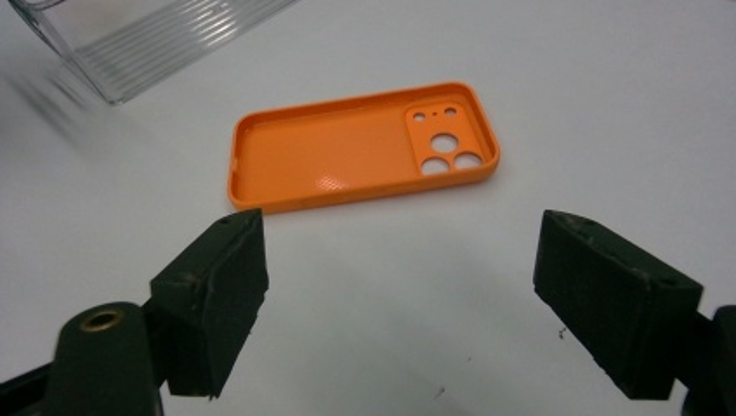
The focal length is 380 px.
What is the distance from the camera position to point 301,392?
15.9 cm

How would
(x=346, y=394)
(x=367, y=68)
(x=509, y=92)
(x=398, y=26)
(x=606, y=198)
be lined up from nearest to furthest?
(x=346, y=394) < (x=606, y=198) < (x=509, y=92) < (x=367, y=68) < (x=398, y=26)

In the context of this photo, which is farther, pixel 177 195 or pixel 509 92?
pixel 509 92

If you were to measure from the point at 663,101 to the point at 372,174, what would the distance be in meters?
0.196

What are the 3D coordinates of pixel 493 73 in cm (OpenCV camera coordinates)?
(9.0, -9.5, 26.7)

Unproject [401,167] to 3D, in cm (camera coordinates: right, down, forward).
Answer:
(2.0, -2.4, 22.2)

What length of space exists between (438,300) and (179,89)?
0.784 ft

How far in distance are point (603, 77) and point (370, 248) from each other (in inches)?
8.10

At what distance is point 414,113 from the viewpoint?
24.5 centimetres

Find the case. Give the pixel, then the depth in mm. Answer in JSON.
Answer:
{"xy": [348, 160], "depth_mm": 228}

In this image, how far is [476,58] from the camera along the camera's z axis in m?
0.279

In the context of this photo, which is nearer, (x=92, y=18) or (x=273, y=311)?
(x=273, y=311)

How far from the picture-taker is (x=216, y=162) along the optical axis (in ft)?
0.774

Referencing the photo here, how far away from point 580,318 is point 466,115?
0.181 meters

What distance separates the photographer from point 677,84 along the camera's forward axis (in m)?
0.250

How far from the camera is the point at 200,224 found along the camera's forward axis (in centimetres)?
21.0

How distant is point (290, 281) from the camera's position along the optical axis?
0.188m

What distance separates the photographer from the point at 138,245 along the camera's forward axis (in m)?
0.204
